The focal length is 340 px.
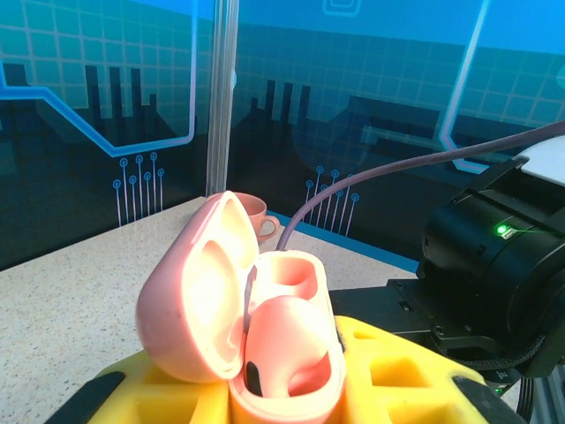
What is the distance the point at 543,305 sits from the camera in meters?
0.151

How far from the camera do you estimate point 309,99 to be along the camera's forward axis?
73.7 cm

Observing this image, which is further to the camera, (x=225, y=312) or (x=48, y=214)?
(x=48, y=214)

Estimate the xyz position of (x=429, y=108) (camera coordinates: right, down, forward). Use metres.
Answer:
(0.272, -0.191, 0.632)

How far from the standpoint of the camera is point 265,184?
2.796 ft

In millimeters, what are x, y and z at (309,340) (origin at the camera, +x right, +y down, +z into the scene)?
(5, 23, 62)

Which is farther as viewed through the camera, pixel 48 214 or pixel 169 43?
pixel 169 43

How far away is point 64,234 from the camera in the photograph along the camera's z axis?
591 millimetres

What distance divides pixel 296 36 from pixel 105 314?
0.622 metres

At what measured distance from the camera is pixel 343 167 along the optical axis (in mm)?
743

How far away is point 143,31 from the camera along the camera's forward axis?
2.020 ft

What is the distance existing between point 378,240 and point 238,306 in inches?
28.16

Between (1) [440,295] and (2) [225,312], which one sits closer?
(2) [225,312]

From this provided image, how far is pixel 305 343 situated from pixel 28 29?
60.0 centimetres

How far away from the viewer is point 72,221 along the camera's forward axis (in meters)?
0.599

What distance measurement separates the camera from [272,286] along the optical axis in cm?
9.5

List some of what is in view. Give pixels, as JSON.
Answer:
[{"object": "open salmon-pink pebble-shaped charging case", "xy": [194, 300]}]

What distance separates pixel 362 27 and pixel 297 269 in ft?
2.205
